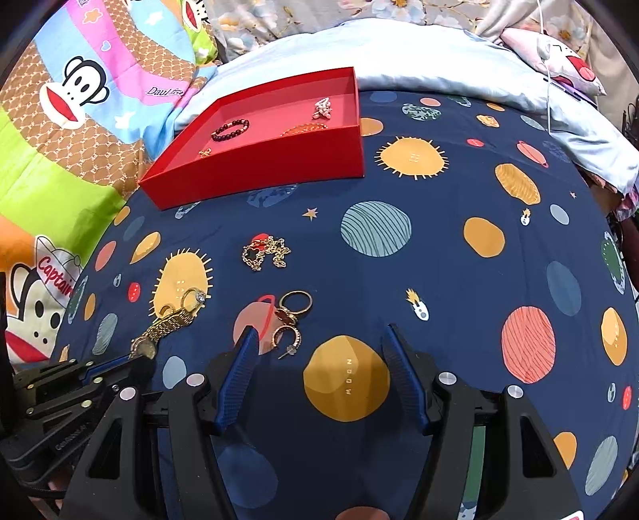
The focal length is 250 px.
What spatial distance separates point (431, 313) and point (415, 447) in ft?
0.247

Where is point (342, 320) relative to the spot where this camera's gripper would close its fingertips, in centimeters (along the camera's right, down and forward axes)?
(1.1, -0.7, 1.1)

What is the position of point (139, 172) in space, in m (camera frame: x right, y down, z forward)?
(-0.331, -0.177, 0.339)

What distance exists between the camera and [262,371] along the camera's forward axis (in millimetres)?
133

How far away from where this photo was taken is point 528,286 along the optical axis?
0.121 metres

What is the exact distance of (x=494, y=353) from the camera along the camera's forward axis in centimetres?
10.9

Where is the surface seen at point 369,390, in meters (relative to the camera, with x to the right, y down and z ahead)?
(0.025, 0.063, 0.116)

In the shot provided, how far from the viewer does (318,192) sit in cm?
19.8

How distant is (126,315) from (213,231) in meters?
0.119

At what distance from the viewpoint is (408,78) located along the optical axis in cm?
27.9

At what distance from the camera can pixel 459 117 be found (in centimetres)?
24.1

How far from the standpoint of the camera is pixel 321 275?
0.522 ft

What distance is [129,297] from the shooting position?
18.7cm

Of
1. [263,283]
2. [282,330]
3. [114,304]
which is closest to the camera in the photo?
[282,330]

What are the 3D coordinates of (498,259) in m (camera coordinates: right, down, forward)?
(0.120, -0.007, 0.136)

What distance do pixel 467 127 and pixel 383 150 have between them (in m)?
0.133

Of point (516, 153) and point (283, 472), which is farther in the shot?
point (516, 153)

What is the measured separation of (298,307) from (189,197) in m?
0.178

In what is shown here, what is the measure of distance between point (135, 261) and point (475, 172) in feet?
1.148

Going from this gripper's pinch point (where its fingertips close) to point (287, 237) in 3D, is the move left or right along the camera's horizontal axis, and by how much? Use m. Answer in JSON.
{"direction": "left", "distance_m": 0.025}

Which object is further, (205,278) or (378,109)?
(378,109)

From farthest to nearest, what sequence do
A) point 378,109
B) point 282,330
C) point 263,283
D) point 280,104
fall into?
point 280,104 > point 378,109 > point 263,283 > point 282,330

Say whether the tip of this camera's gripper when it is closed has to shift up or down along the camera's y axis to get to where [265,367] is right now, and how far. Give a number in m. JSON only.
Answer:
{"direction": "down", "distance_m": 0.021}

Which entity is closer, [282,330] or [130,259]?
[282,330]

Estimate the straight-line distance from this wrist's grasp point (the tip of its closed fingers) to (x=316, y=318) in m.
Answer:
0.017

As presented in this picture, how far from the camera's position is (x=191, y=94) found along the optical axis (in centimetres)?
43.6

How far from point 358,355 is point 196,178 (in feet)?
0.687
